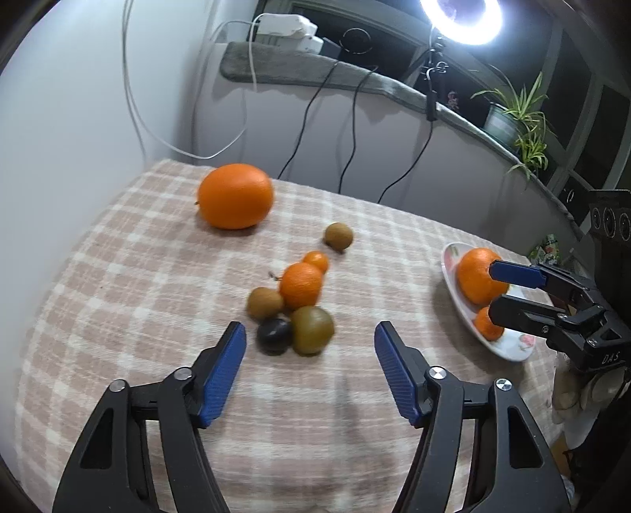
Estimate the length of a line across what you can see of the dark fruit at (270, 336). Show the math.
Physical span ≈ 2.3 cm
Endpoints: (257, 336), (292, 336)
Span in the image = 292 - 257 = 35 px
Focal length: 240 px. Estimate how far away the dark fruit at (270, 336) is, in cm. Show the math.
Distance from the camera = focal length * physical span / span in the image = 240 * 2.3 / 35 = 15.8 cm
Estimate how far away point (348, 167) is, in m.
0.498
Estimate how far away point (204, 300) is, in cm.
17.1
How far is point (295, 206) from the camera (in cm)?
28.8
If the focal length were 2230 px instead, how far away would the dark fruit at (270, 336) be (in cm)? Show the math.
Distance from the camera = focal length * physical span / span in the image = 2230 * 2.3 / 35 = 146.5 cm
